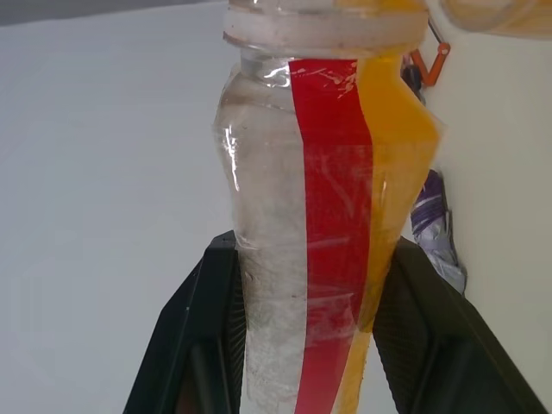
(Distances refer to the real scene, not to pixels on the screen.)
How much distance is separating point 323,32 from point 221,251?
0.160 ft

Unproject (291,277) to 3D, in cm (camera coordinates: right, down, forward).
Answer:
(0.3, 1.5, 7.4)

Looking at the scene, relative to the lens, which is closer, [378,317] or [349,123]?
[349,123]

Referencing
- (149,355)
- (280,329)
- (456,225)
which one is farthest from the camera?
(456,225)

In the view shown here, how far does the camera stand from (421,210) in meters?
0.469

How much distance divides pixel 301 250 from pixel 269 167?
0.018m

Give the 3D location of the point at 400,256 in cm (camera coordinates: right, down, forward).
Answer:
(2.7, 1.1, 7.4)

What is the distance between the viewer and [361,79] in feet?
0.202

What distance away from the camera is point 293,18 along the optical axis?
0.192ft

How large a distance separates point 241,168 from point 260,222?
11 mm

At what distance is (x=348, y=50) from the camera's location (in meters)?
0.060

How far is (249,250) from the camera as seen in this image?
0.074m

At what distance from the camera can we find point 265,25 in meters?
0.060

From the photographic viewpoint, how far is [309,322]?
0.260 ft

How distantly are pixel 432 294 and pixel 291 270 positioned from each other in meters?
0.028

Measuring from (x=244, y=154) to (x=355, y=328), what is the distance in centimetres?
4.8

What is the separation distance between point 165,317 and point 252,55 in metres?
0.052

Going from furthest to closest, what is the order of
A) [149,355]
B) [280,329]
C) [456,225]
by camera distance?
[456,225]
[280,329]
[149,355]

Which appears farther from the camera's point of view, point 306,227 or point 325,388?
point 325,388

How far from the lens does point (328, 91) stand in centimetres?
6.2

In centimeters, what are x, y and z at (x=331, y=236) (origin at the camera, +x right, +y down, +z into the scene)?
(1.1, 0.6, 6.7)

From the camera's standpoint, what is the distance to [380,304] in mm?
82
